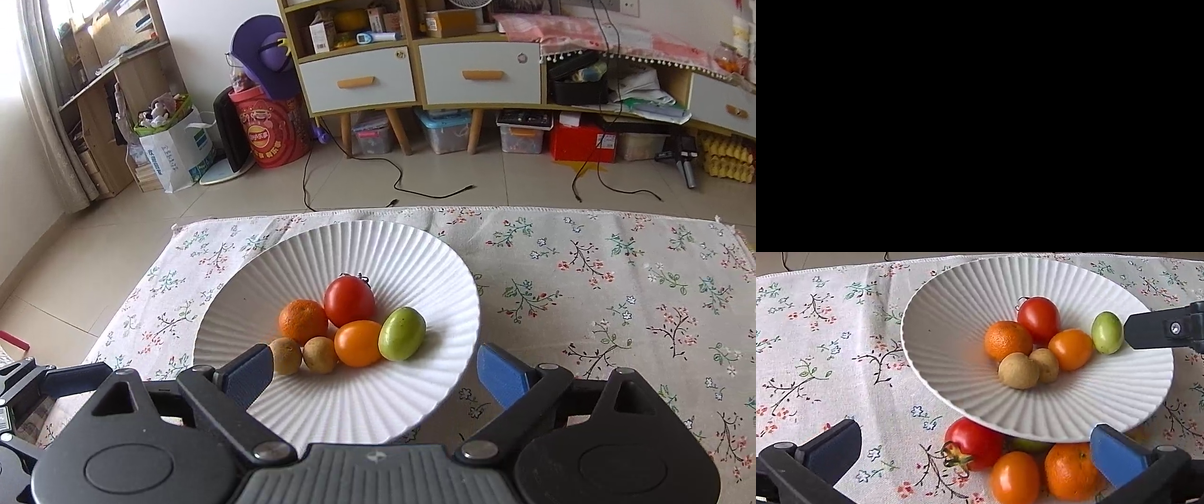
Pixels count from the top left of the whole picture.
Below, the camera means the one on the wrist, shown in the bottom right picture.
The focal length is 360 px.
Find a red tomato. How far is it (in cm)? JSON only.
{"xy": [974, 442], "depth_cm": 20.6}
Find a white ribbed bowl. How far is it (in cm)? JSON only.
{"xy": [938, 301], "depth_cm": 29.6}
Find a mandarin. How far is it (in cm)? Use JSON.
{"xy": [1071, 470], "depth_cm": 19.2}
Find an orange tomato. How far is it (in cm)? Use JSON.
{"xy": [1015, 479], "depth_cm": 19.5}
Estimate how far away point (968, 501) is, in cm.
20.6
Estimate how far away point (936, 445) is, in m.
0.23
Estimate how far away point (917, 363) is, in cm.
22.8
